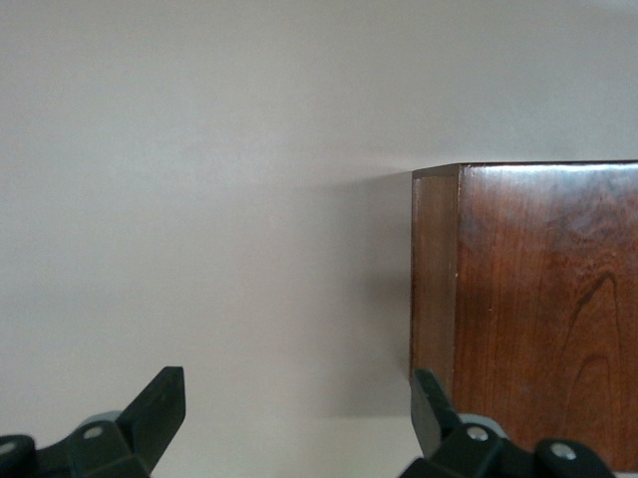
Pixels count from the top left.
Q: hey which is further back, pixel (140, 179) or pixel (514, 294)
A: pixel (140, 179)
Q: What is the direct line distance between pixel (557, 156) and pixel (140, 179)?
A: approximately 64.3 cm
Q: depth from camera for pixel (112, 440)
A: approximately 10.0 cm
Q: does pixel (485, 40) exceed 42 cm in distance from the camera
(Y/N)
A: Y
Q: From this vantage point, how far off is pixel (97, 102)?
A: approximately 57.9 cm
